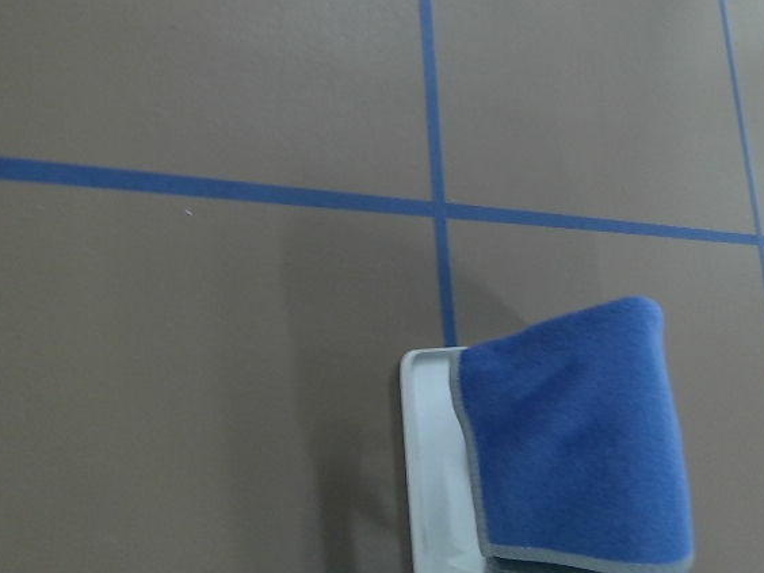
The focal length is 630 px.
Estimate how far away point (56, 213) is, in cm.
27.8
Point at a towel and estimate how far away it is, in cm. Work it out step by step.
Location: (564, 407)
Opposite edges: (469, 463), (678, 431)
Span in the image = √((678 - 469)² + (463 - 431)²) = 211 px
Real span ≈ 9.6 cm
Depth = focal length · real span / span in the image = 630 · 9.6 / 211 = 28.7 cm
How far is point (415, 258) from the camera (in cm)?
38.2
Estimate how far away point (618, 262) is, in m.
0.489
